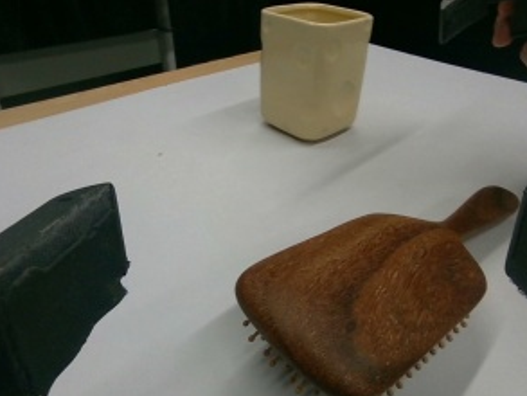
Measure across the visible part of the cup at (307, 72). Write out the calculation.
Physical size ≈ 9.5 cm
Opposite edges: (261, 72), (362, 72)
Size in pixels = 362 − 261 = 101 px
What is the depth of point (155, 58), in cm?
177.7
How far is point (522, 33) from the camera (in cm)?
26.0
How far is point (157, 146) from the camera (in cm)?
36.4
